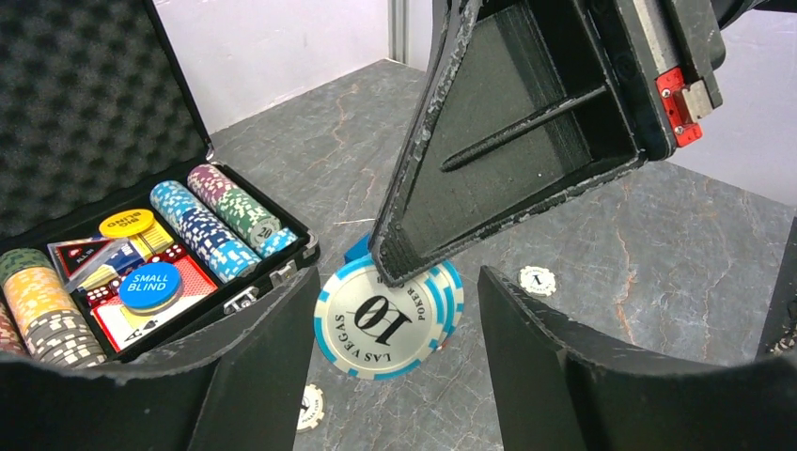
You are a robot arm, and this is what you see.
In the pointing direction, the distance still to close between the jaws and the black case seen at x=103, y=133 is 10 inches.
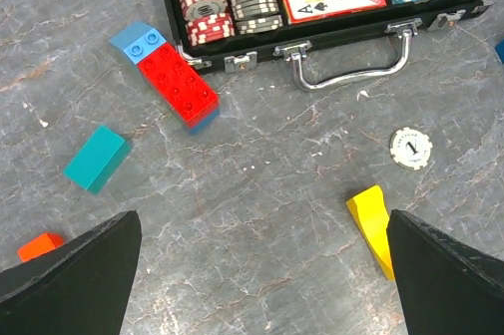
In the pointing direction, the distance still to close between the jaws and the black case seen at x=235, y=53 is 9 inches.
